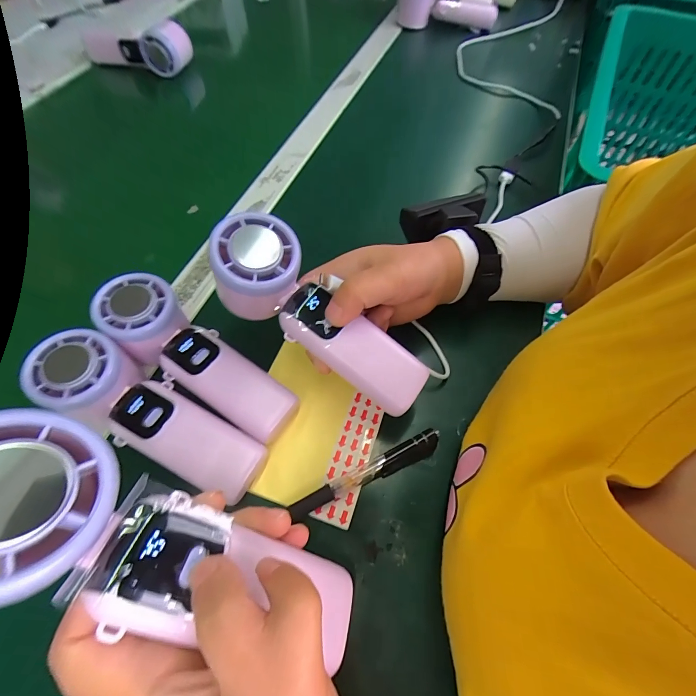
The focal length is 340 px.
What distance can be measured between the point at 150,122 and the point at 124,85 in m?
0.078

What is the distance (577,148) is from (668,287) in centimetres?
39.9

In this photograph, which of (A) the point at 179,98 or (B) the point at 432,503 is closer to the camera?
(B) the point at 432,503

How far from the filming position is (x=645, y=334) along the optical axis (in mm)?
166

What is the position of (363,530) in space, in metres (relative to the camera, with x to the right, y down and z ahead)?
(0.010, 0.123, 0.231)

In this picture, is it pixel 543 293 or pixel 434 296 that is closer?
pixel 434 296

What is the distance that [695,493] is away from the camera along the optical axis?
5.45 inches

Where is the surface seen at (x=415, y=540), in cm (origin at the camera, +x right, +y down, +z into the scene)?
(4.5, 12.8, 22.9)

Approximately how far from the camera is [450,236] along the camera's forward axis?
0.268m

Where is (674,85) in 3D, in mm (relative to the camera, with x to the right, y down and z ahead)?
(519, -418, 547)

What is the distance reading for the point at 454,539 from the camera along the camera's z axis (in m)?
0.196

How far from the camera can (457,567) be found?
182 millimetres

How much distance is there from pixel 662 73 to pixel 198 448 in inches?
33.07

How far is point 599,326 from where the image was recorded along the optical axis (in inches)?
7.41

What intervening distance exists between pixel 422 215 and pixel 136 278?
0.232 m

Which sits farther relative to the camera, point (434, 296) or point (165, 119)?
point (165, 119)

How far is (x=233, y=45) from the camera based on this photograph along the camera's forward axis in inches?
41.29

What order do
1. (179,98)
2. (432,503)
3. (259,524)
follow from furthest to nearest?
(179,98) → (432,503) → (259,524)

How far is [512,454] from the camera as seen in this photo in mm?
191

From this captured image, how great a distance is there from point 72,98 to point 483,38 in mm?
695

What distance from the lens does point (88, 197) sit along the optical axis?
606 mm

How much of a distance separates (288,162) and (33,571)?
448 millimetres

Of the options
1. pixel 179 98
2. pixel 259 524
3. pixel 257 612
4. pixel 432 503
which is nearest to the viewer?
pixel 257 612
